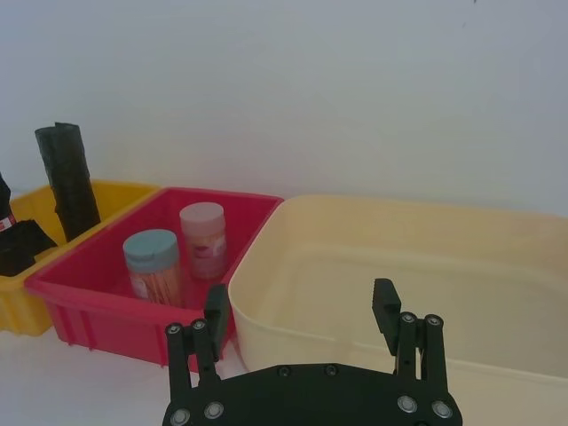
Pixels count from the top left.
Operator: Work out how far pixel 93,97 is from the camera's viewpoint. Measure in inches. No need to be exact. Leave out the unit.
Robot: 21
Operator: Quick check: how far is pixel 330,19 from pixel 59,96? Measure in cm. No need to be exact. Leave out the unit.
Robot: 43
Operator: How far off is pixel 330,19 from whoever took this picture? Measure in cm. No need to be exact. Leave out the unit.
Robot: 41
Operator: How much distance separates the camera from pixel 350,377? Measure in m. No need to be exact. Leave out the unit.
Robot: 0.11
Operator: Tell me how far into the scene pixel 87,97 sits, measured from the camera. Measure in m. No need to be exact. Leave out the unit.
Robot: 0.53
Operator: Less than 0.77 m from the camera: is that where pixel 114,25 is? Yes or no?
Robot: Yes
